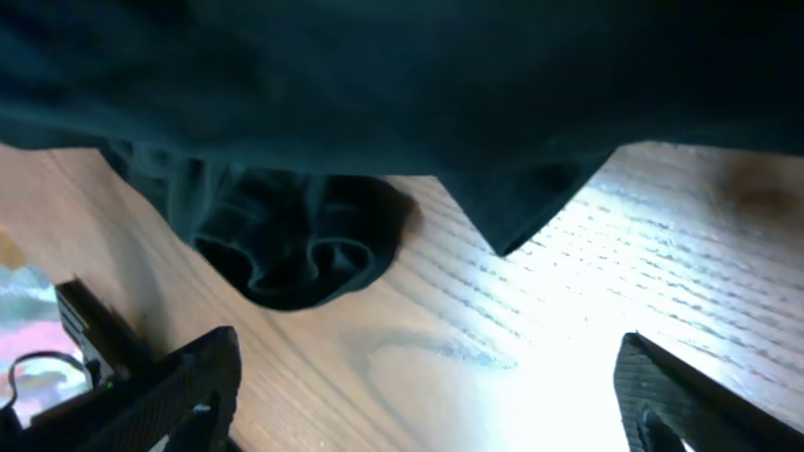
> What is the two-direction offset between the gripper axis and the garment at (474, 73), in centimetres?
right 1.3 / up 5.3
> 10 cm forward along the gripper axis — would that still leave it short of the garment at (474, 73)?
no
